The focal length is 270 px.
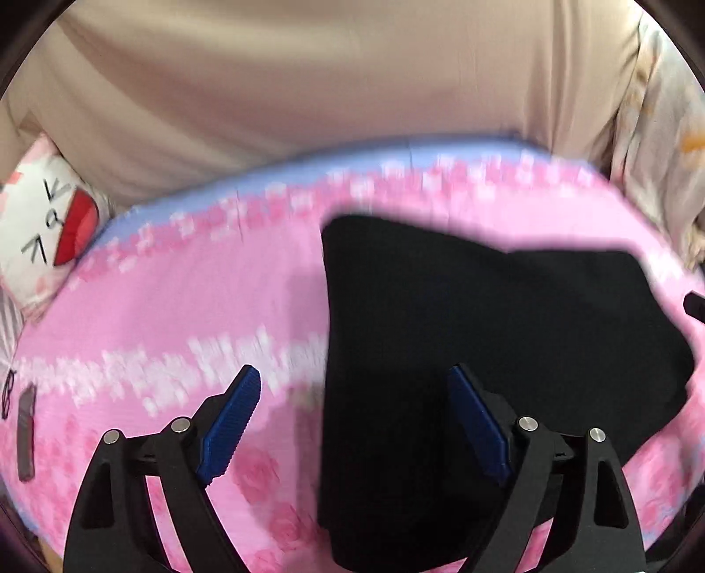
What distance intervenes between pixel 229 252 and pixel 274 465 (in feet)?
0.809

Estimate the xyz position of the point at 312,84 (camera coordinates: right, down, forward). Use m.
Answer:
(-0.059, -0.299, 0.298)

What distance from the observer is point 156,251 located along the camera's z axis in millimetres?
339

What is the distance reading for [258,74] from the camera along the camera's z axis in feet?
0.879

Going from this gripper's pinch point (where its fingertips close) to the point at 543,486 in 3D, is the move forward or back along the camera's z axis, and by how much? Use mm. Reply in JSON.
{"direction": "back", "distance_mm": 91}

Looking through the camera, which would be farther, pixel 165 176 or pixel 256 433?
pixel 165 176

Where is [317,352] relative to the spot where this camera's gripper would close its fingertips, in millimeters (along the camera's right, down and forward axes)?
(-26, 8, 68)

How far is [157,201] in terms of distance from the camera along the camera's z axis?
473 mm

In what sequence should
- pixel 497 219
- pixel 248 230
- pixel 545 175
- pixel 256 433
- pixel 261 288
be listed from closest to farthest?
pixel 256 433
pixel 261 288
pixel 497 219
pixel 248 230
pixel 545 175

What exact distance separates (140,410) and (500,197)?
48.9 centimetres

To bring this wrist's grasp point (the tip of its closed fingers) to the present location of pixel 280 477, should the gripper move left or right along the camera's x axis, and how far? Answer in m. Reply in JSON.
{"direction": "left", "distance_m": 0.045}

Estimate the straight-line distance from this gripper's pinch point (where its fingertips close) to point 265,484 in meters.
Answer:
0.100

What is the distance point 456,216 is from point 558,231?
0.142 m

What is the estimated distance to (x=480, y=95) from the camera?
334mm

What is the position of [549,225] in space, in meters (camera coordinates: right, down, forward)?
(0.255, -0.091, 0.279)

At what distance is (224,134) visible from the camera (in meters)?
0.368

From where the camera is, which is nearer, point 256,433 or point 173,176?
point 256,433

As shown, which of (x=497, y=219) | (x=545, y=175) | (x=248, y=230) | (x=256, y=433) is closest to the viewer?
(x=256, y=433)

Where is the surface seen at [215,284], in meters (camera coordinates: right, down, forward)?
(-0.148, -0.011, 0.266)

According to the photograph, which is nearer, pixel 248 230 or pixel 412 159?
pixel 248 230

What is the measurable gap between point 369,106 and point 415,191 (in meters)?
0.161

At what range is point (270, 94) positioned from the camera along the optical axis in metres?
0.304

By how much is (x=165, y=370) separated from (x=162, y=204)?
1.473ft

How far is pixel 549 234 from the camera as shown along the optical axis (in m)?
0.266

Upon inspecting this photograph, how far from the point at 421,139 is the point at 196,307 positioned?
469 millimetres

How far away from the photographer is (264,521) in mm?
116

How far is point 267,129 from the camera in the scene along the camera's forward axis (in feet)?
1.223
